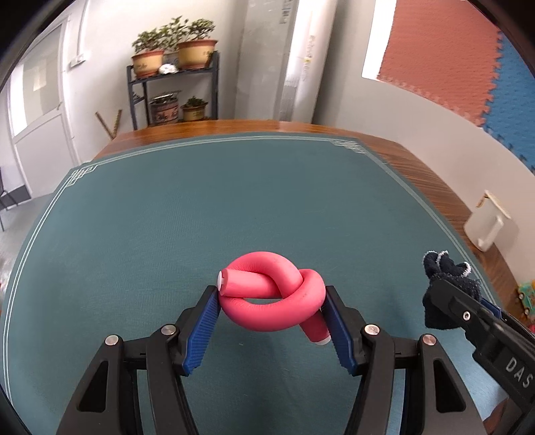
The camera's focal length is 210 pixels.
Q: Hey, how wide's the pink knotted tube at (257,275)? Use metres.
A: Roughly 0.055 metres.
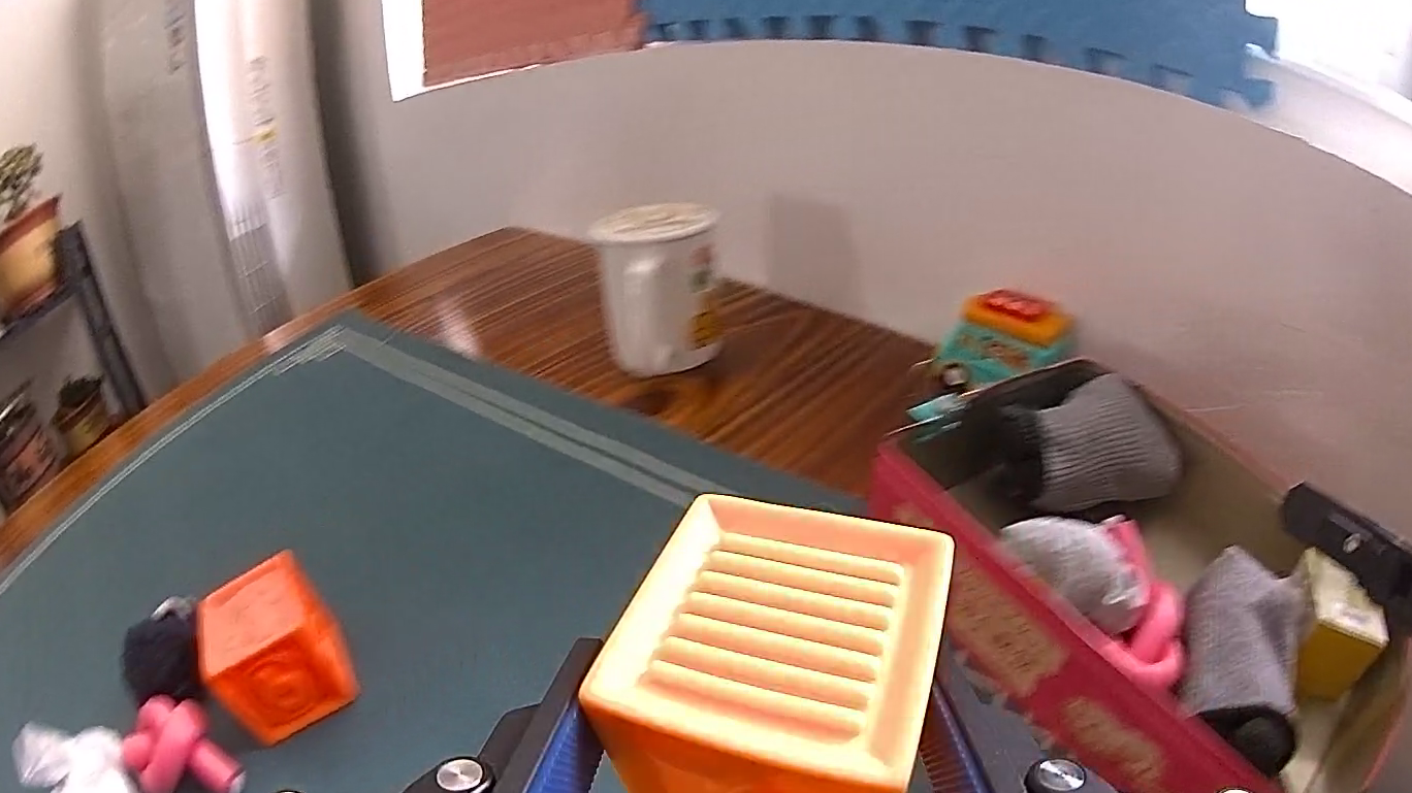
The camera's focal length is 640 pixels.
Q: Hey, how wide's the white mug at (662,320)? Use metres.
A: Roughly 0.076 metres.
